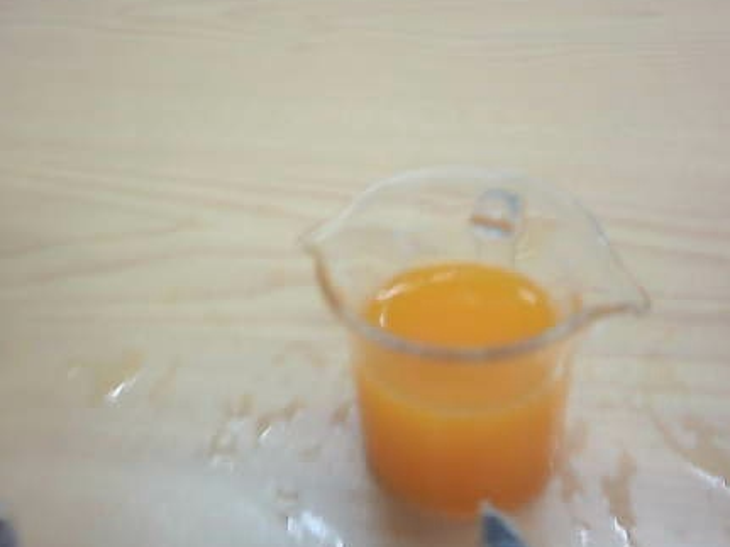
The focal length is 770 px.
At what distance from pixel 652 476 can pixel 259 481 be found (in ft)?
0.311

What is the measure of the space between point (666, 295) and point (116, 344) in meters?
0.166

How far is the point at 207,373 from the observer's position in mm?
223

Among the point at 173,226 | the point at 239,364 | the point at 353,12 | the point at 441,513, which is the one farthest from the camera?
the point at 353,12

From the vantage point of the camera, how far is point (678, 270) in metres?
0.242

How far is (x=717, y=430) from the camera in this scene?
19.9 cm

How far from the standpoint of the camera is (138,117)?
1.102ft

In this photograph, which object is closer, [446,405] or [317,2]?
[446,405]

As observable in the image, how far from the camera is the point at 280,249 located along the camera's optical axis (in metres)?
0.262

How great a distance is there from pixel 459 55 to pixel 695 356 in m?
0.190

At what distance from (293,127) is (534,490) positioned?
18.5 centimetres

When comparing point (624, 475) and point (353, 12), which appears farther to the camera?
point (353, 12)

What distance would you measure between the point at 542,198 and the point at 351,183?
2.72 inches

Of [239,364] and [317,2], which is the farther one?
[317,2]

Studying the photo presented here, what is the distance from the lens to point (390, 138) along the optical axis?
0.307 meters

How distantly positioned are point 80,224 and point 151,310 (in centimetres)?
6.0

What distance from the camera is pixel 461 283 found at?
18.7 centimetres

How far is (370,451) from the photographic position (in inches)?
7.66

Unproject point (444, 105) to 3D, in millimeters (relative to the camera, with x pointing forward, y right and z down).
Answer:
(323, 34, -71)

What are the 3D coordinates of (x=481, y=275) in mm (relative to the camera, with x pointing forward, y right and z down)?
(190, 28, 0)

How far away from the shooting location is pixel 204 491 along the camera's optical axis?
195 mm

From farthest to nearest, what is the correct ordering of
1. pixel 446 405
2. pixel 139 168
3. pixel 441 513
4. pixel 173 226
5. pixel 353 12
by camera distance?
pixel 353 12 > pixel 139 168 > pixel 173 226 > pixel 441 513 > pixel 446 405

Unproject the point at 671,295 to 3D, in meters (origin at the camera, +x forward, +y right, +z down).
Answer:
(0.234, 0.090, 0.006)
